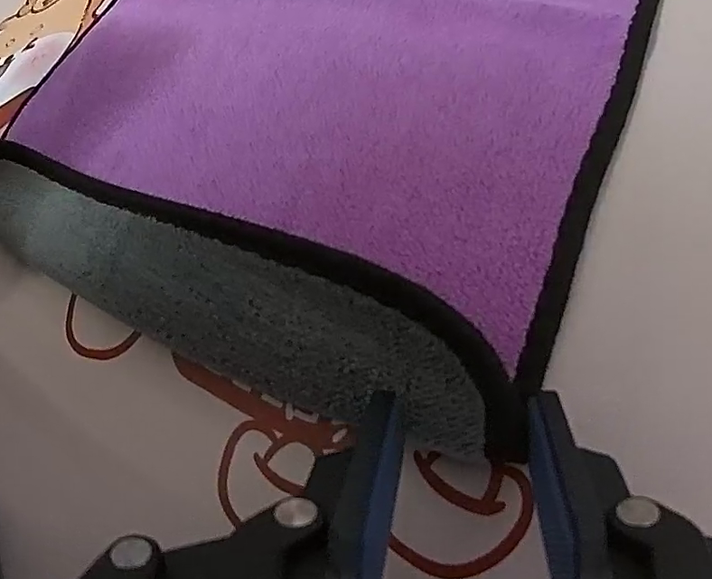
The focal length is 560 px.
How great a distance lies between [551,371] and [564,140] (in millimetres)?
71

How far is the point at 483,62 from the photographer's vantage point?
175 millimetres

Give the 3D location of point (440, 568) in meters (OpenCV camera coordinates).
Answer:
(0.018, 0.068, 0.121)

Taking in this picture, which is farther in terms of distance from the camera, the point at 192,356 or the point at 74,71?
the point at 74,71

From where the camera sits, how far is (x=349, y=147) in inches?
6.90

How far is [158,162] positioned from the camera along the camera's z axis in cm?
20.0

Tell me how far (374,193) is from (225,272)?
5.0cm

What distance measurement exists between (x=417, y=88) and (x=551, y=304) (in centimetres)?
8.9

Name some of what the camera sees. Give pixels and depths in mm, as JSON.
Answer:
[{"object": "grey underside", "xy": [279, 300], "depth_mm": 141}]

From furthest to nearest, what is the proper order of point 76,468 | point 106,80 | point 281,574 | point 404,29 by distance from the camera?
point 106,80, point 404,29, point 76,468, point 281,574

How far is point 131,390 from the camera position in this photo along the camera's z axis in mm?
167

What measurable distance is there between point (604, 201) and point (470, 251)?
1.68 inches

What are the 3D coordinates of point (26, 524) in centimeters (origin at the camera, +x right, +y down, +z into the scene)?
(-12.3, 8.3, 16.1)

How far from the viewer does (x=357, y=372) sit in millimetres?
131

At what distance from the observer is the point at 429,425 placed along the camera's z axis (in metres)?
0.12

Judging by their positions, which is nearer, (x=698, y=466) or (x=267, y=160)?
(x=698, y=466)

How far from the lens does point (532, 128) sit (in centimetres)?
15.8

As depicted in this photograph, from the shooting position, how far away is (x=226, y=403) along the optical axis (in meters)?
0.15
